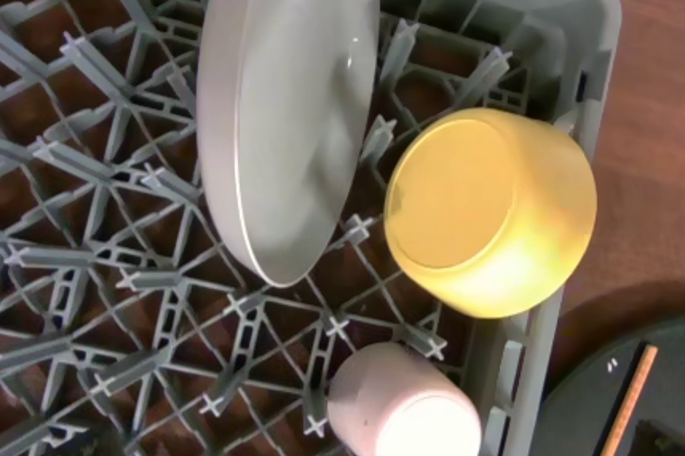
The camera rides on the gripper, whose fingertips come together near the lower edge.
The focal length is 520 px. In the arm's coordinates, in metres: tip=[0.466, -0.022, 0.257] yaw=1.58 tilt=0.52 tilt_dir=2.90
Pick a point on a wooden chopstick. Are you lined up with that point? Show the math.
Wooden chopstick: pixel (623, 416)
Where the gripper would land: (327, 333)
Gap right in the image ≈ 0.219 m
Gap up in the image ≈ -0.064 m
Image right, in the arm's axes = (cos(yaw), sin(yaw)) = (cos(1.58), sin(1.58)) = (-0.009, 1.000)
Image up, in the arm's axes = (-sin(yaw), cos(yaw)) = (-1.000, -0.009)
Move = gap right * image right + gap up * image up = 0.219 * (-0.009, 1.000) + (-0.064) * (-1.000, -0.009) = (0.062, 0.220) m
New position = tip + move = (0.466, -0.022) + (0.062, 0.220) = (0.528, 0.198) m
Length of the move = sqrt(0.062^2 + 0.220^2) = 0.229 m
Lined up (within 0.02 m)? 0.229 >= 0.02, so no
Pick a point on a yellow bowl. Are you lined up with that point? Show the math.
Yellow bowl: pixel (492, 193)
Where the gripper would land: (327, 333)
Gap right in the image ≈ 0.075 m
Gap up in the image ≈ 0.076 m
Image right, in the arm's axes = (cos(yaw), sin(yaw)) = (cos(1.58), sin(1.58)) = (-0.009, 1.000)
Image up, in the arm's axes = (-sin(yaw), cos(yaw)) = (-1.000, -0.009)
Move = gap right * image right + gap up * image up = 0.075 * (-0.009, 1.000) + 0.076 * (-1.000, -0.009) = (-0.077, 0.074) m
New position = tip + move = (0.466, -0.022) + (-0.077, 0.074) = (0.389, 0.052) m
Length of the move = sqrt((-0.077)^2 + 0.074^2) = 0.107 m
Lined up (within 0.02 m)? 0.107 >= 0.02, so no
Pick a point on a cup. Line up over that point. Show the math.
Cup: pixel (403, 416)
Where the gripper would land: (327, 333)
Gap right in the image ≈ 0.034 m
Gap up in the image ≈ -0.032 m
Image right, in the arm's axes = (cos(yaw), sin(yaw)) = (cos(1.58), sin(1.58)) = (-0.009, 1.000)
Image up, in the arm's axes = (-sin(yaw), cos(yaw)) = (-1.000, -0.009)
Move = gap right * image right + gap up * image up = 0.034 * (-0.009, 1.000) + (-0.032) * (-1.000, -0.009) = (0.032, 0.034) m
New position = tip + move = (0.466, -0.022) + (0.032, 0.034) = (0.498, 0.012) m
Length of the move = sqrt(0.032^2 + 0.034^2) = 0.047 m
Already lined up (within 0.02 m)? 0.047 >= 0.02, so no
